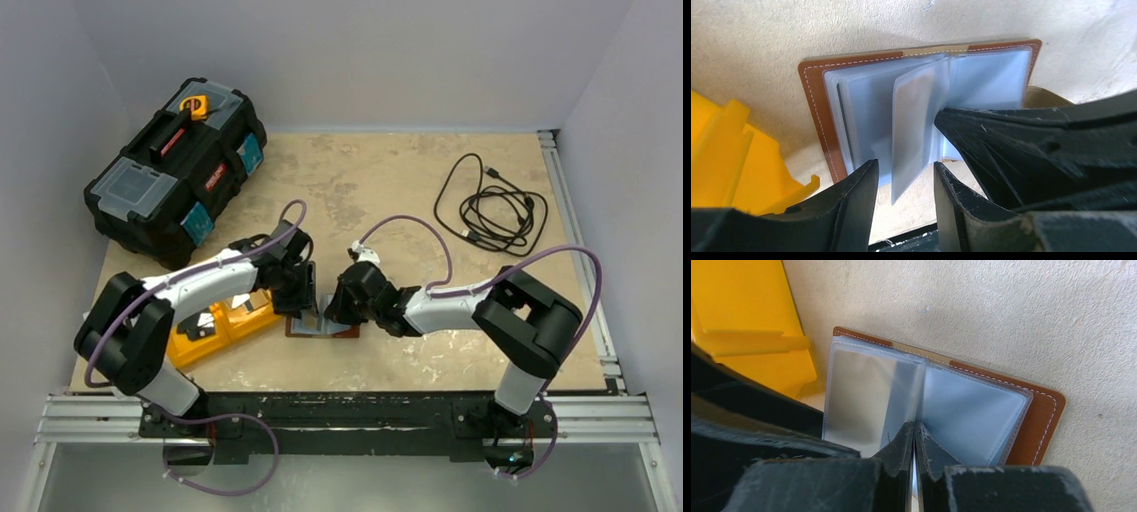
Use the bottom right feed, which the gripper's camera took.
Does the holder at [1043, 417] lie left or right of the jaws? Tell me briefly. Right, as far as I can tell.
